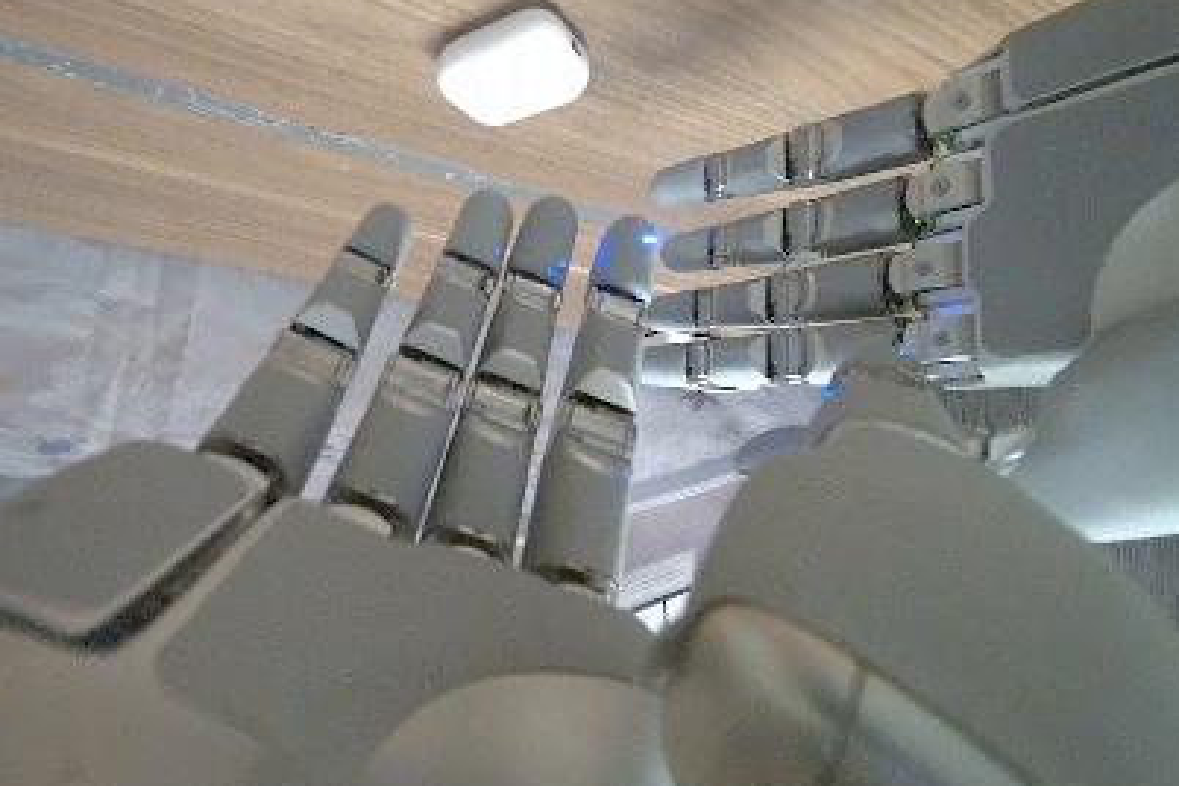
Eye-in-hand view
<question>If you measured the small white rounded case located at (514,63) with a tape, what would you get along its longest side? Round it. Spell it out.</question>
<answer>six centimetres</answer>
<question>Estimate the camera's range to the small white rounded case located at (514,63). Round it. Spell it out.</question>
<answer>twenty-five centimetres</answer>
